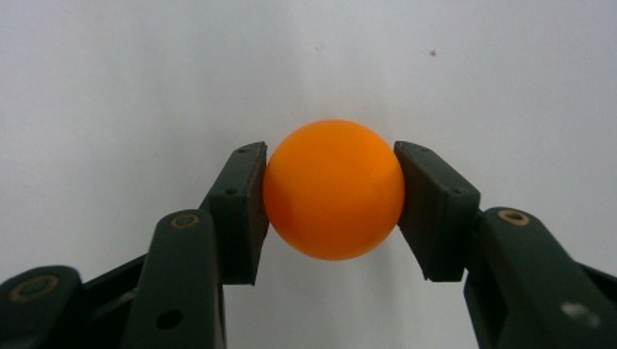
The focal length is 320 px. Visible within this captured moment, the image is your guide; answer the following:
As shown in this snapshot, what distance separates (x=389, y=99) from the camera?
0.422 ft

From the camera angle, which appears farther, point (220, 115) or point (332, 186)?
point (220, 115)

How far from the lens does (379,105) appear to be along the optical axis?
0.423 ft

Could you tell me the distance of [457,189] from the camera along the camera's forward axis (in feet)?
0.24

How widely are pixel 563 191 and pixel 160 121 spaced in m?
0.17

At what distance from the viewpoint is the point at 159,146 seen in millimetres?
135

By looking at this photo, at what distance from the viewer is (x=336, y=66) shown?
0.419 ft

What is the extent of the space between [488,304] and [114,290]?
7.8cm

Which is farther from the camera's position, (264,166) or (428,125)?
(428,125)

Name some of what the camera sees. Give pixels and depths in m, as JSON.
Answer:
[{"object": "orange ball", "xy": [333, 189], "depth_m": 0.082}]

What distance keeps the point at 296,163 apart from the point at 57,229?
0.419 ft

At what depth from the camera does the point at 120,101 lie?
133 mm

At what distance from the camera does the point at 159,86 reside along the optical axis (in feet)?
0.43

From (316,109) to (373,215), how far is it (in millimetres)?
61

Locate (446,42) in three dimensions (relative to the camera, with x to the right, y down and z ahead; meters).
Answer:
(0.055, -0.052, 0.125)

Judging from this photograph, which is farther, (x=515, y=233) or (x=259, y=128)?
(x=259, y=128)

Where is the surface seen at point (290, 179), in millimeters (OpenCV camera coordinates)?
(-5, 1, 84)

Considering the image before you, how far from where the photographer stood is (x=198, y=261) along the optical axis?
0.06m
